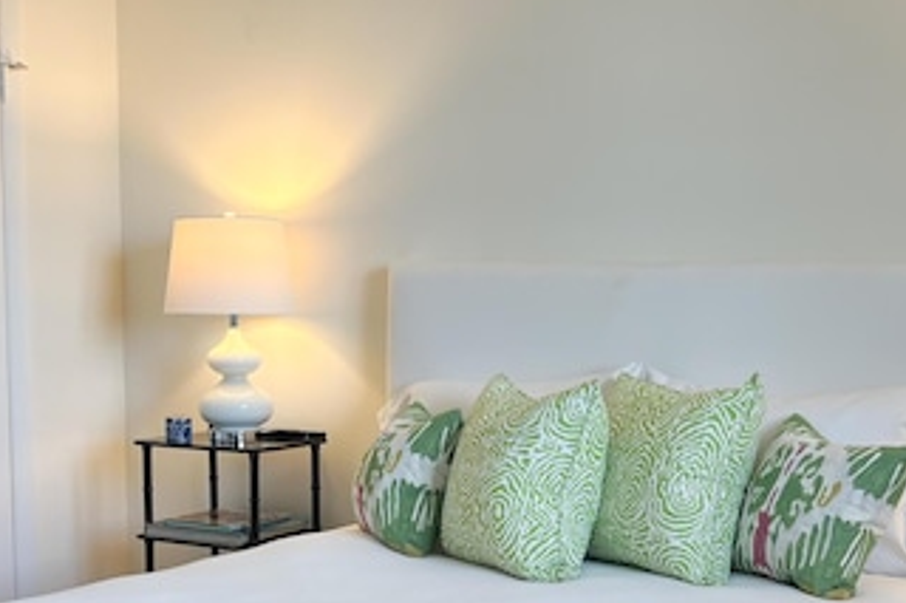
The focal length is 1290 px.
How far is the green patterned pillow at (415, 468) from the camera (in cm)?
290.2
